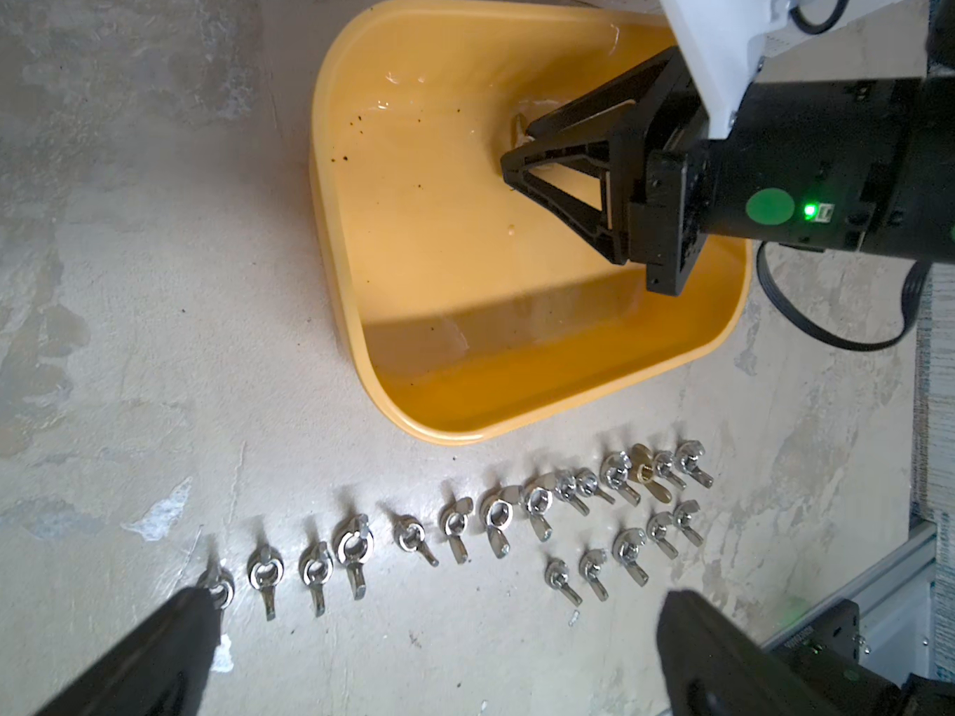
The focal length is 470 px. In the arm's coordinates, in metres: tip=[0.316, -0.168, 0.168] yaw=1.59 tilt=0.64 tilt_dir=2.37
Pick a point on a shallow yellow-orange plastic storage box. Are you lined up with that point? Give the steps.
Shallow yellow-orange plastic storage box: pixel (494, 327)
Where the gripper would land if it went straight down: (296, 447)
Error right in the picture ≈ 0.111 m
Error up in the picture ≈ 0.054 m
Picture right, in the arm's axes = (cos(yaw), sin(yaw)) = (cos(1.59), sin(1.59)) = (-0.019, 1.000)
Picture up, in the arm's axes = (-sin(yaw), cos(yaw)) = (-1.000, -0.019)
Move = error right × picture right + error up × picture up = 0.111 × (-0.019, 1.000) + 0.054 × (-1.000, -0.019) = (-0.056, 0.110) m
Target = tip + move = (0.316, -0.168) + (-0.056, 0.110) = (0.260, -0.058) m
Distance to move = √((-0.056)² + 0.110²) = 0.123 m
Lined up (within 0.02 m)? 0.123 ≥ 0.02, so no
